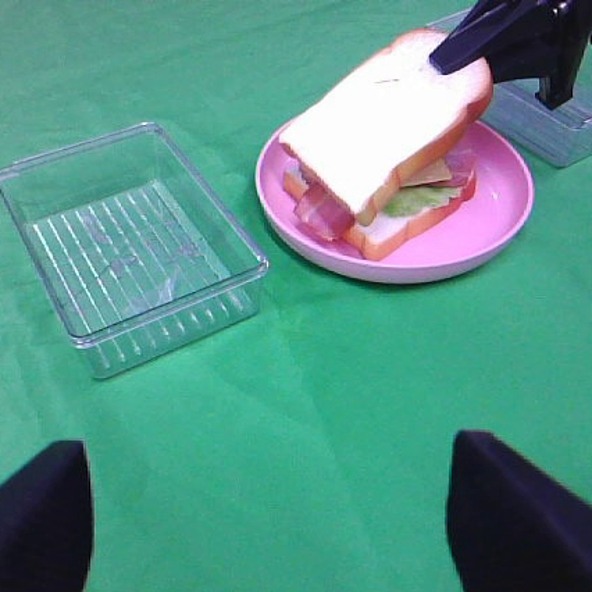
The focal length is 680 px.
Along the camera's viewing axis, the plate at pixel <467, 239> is 518 mm out.
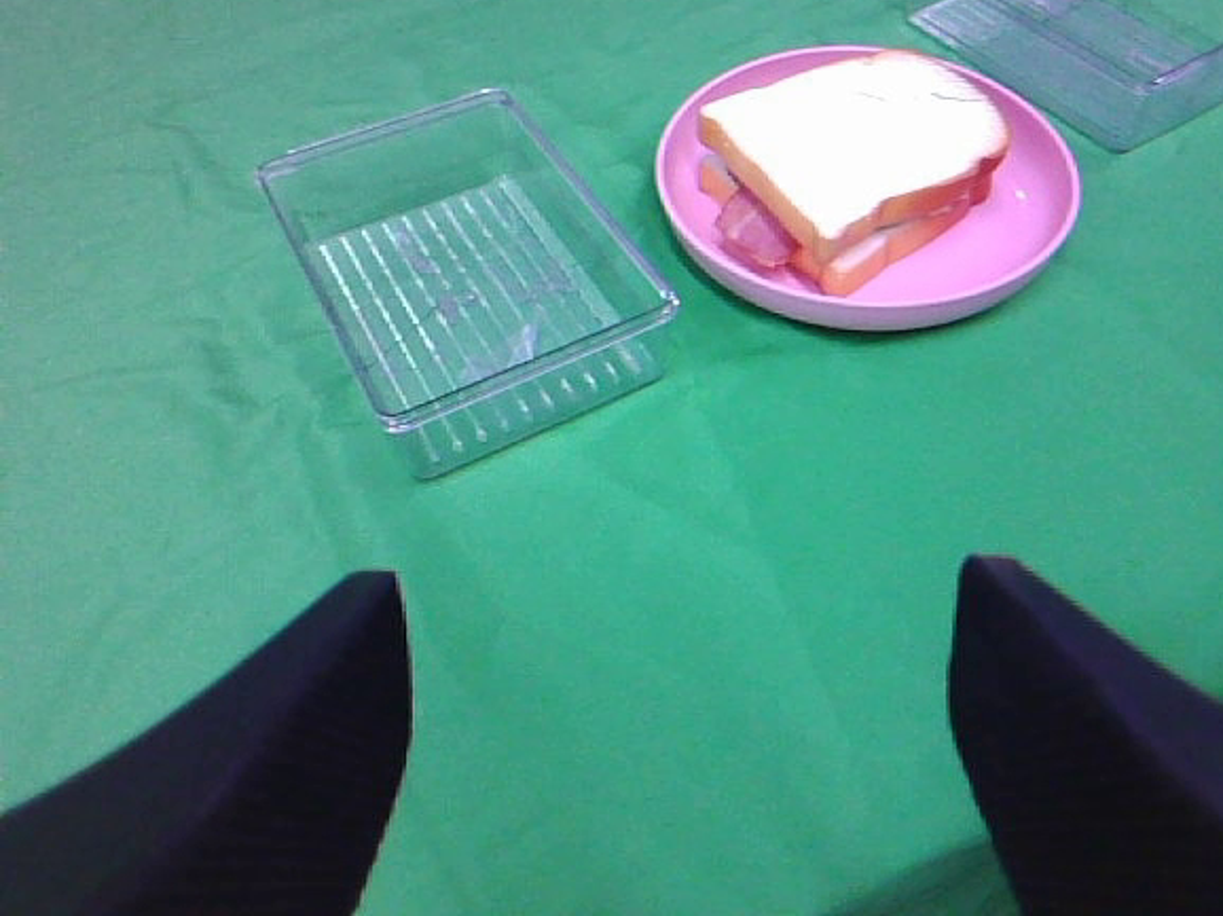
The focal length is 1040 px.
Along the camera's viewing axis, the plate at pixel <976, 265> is 517 mm out.
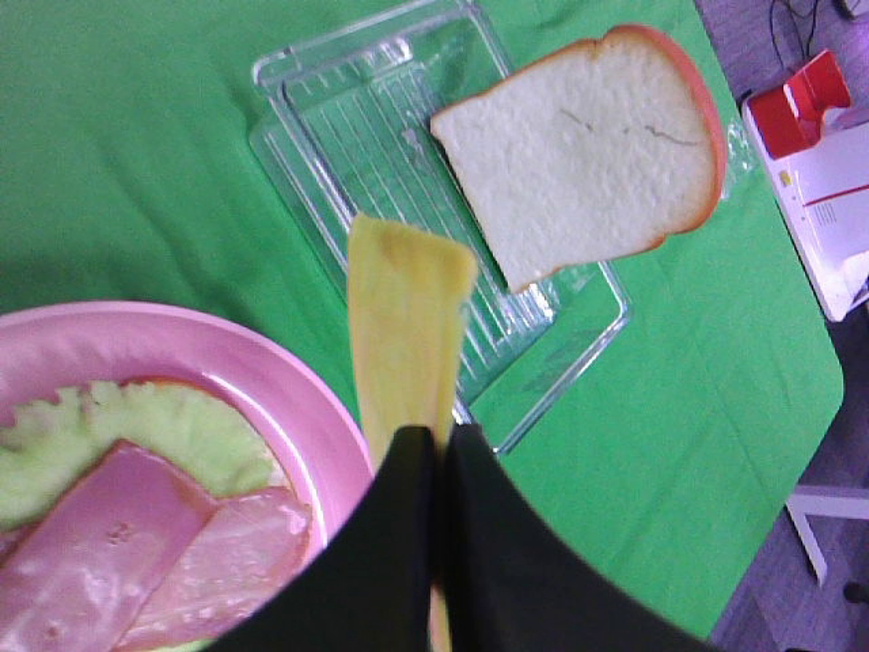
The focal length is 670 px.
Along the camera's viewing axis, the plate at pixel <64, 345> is 228 mm out.
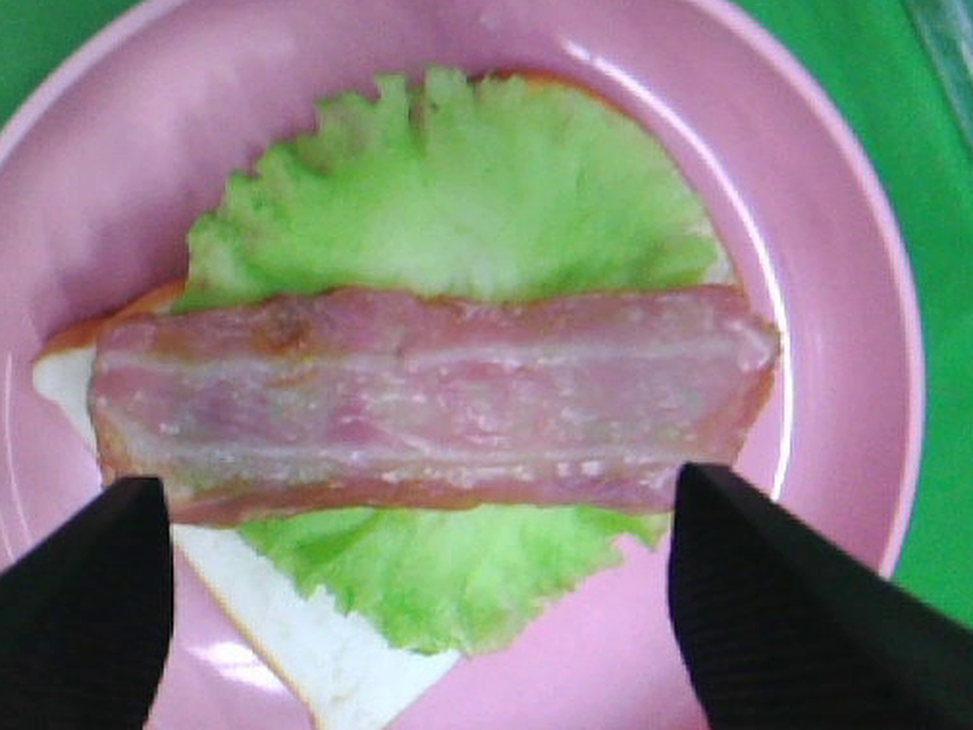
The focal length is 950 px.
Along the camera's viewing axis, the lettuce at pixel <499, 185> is 188 mm out.
